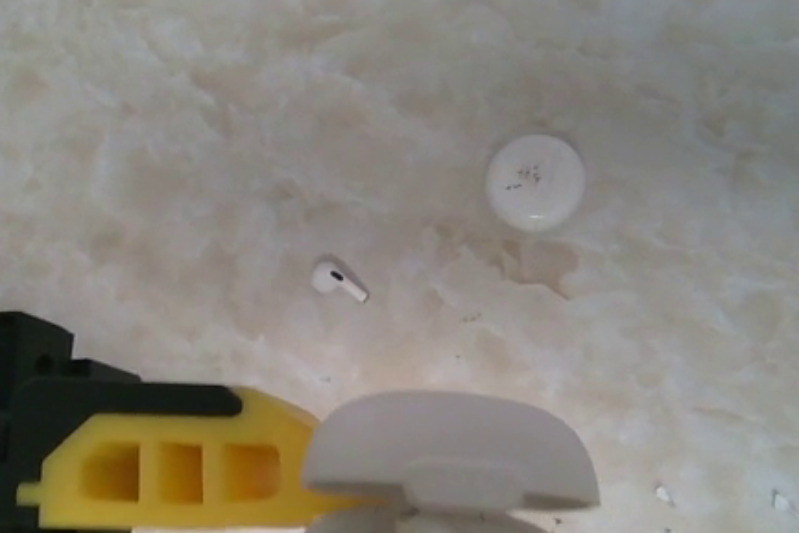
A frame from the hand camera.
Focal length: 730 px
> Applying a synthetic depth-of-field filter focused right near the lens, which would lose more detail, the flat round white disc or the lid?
the flat round white disc
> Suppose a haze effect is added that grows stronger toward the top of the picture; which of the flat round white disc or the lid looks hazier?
the flat round white disc
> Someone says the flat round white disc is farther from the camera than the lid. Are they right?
yes
